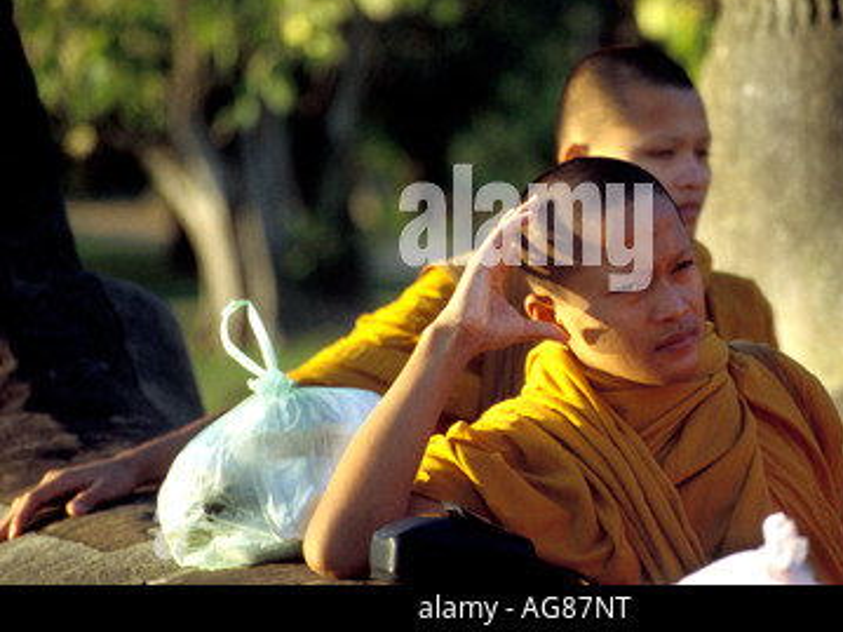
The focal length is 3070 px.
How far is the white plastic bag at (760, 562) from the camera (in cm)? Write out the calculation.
Edge pixels: (676, 583), (818, 583)
Physical size ≈ 19.3 cm
Size in the image = 818 − 676 = 142 px
Depth = focal length × physical size ÷ size in the image = 3070 × 19.3 ÷ 142 = 417.3 cm
